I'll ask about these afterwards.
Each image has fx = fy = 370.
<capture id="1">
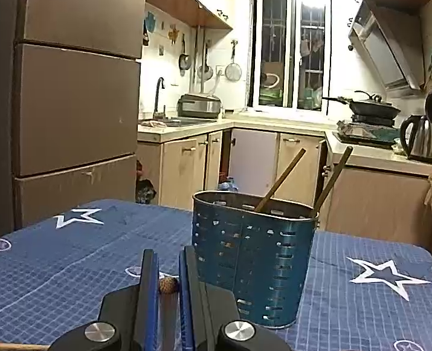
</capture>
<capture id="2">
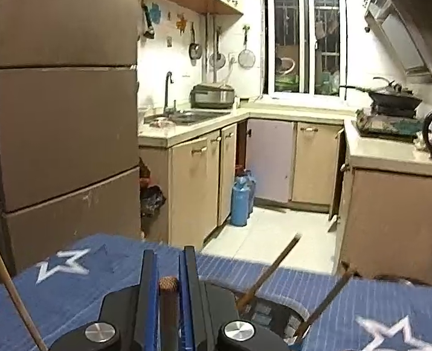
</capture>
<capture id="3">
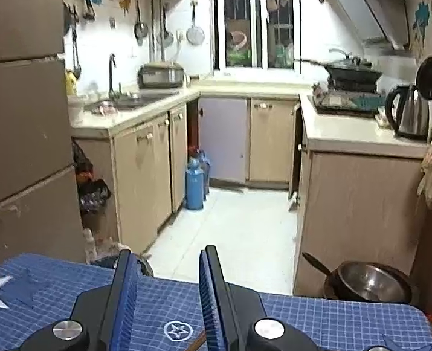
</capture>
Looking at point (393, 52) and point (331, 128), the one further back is point (393, 52).
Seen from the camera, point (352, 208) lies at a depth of 138 cm.
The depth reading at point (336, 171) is 135 cm.
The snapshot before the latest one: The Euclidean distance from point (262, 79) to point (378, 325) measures 309 cm.
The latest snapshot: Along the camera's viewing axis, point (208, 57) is 318 cm out.
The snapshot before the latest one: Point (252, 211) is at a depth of 304 cm.
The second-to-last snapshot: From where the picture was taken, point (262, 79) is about 338 cm away.
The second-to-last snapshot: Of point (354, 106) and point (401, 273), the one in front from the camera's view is point (401, 273).
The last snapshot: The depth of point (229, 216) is 256 cm.
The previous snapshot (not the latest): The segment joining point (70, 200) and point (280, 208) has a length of 234 cm.
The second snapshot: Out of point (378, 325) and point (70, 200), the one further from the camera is point (70, 200).
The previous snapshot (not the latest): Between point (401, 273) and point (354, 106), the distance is 200 cm.
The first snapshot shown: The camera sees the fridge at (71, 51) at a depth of 95 cm.
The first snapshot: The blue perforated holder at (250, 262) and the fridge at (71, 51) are 82 cm apart.
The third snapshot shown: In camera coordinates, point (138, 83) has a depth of 296 cm.
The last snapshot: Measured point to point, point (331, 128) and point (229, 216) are 121 cm apart.
